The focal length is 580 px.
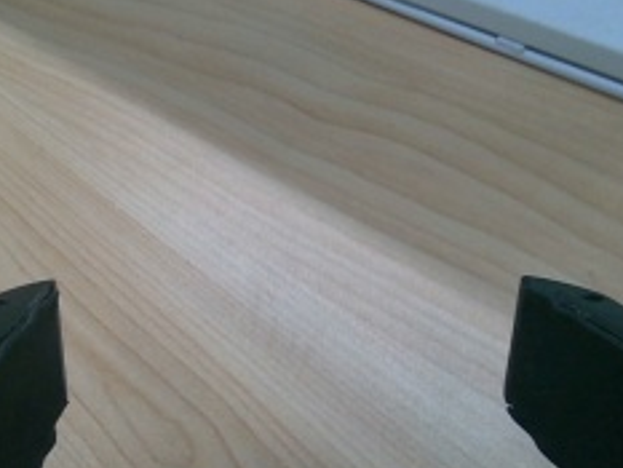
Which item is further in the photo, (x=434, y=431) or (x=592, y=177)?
(x=592, y=177)

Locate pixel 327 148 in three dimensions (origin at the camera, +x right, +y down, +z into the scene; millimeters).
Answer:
(5, -29, 202)

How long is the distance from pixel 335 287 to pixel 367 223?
0.03 metres

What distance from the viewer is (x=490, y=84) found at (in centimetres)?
22.2

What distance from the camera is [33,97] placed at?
21.8cm

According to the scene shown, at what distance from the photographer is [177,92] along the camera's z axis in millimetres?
218

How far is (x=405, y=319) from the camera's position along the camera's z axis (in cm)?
16.5

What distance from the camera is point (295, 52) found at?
23.1 cm

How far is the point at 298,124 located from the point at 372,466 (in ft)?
0.39

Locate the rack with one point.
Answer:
[578,14]

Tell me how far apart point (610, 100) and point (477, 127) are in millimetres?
49

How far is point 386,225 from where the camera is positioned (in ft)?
0.60

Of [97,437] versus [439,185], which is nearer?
[97,437]

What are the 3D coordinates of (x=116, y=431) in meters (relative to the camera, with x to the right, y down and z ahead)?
(-0.051, 0.052, 0.144)

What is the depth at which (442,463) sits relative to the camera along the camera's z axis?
0.14 meters

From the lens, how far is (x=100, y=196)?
188 mm

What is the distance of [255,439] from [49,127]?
13.9 centimetres

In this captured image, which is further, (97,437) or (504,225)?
(504,225)
